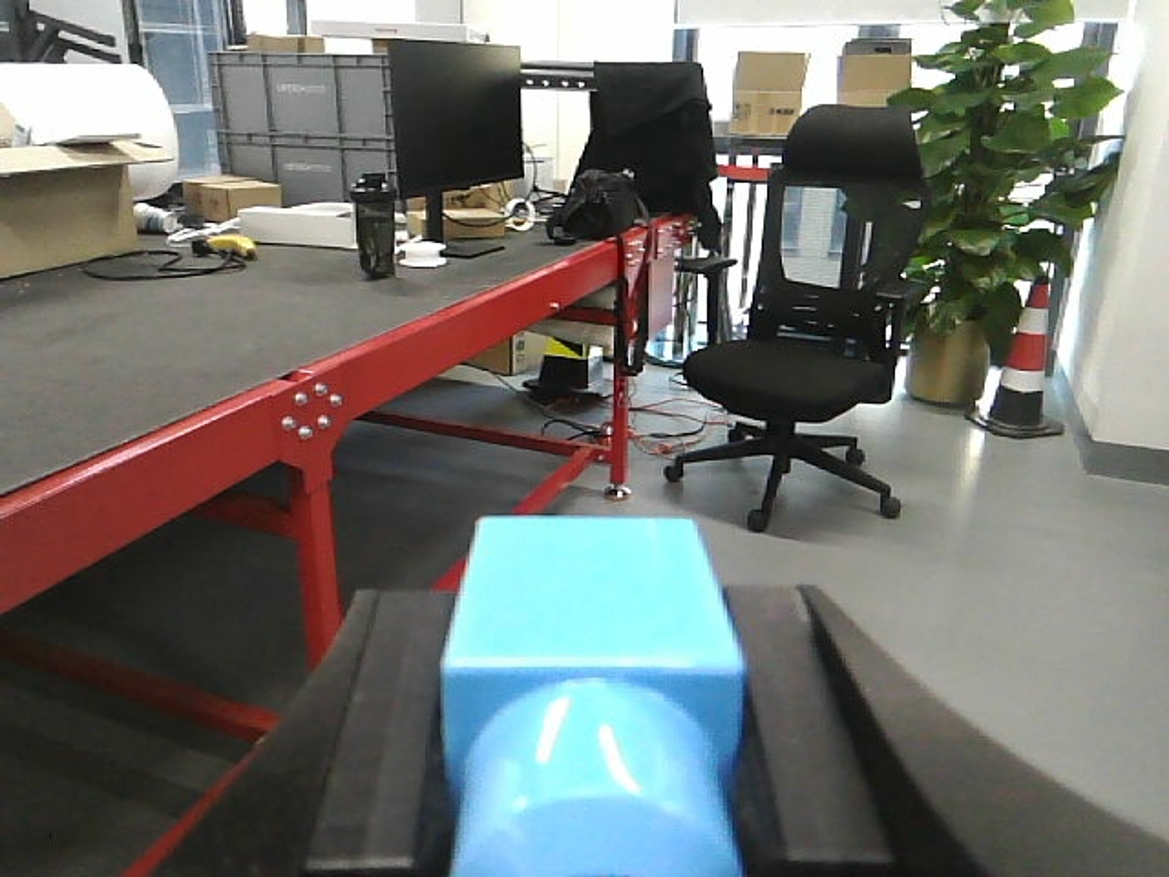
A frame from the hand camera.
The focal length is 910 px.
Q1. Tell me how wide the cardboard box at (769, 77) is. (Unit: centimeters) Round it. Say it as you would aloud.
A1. Twenty-three centimetres

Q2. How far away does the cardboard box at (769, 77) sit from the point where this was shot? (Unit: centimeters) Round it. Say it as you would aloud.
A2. Three hundred thirteen centimetres

